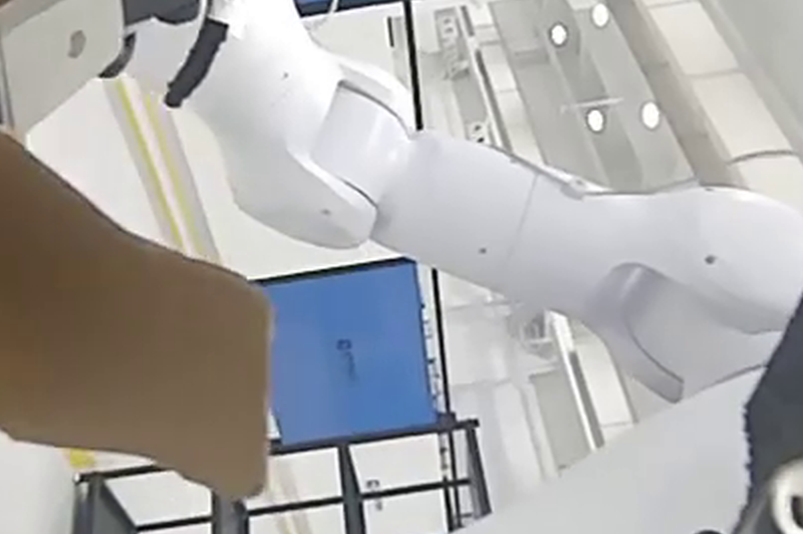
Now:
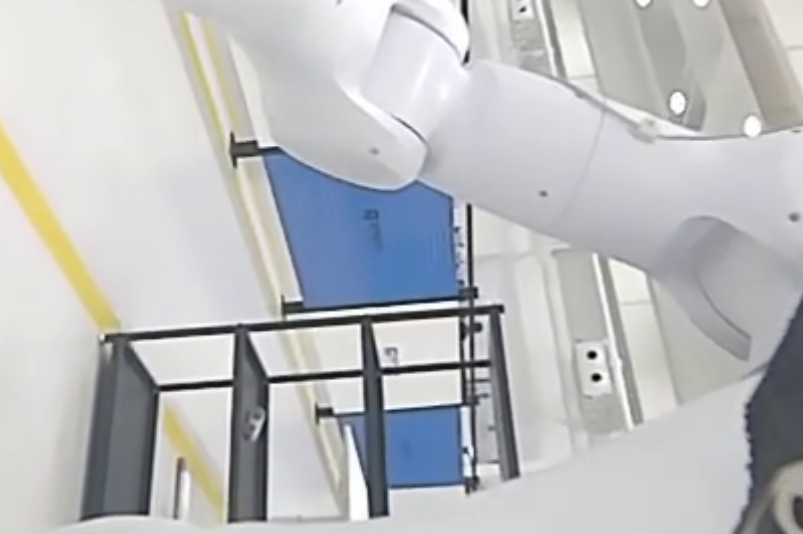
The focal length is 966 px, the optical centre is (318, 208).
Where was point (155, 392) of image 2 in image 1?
[133, 532]
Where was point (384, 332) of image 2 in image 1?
[362, 457]
